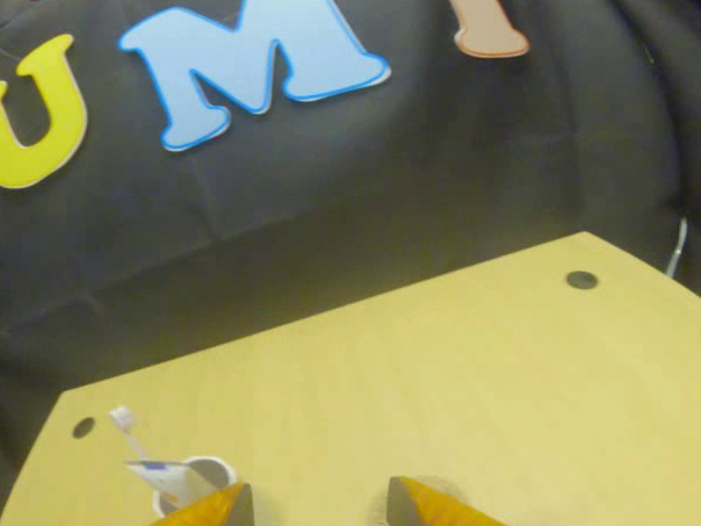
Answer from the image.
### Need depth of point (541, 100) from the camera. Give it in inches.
20.4 inches

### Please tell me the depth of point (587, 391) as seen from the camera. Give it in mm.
288 millimetres

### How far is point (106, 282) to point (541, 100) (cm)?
81.2 centimetres

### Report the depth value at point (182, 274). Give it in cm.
55.4 centimetres

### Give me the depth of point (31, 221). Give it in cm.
46.2 centimetres

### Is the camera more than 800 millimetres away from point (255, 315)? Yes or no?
no

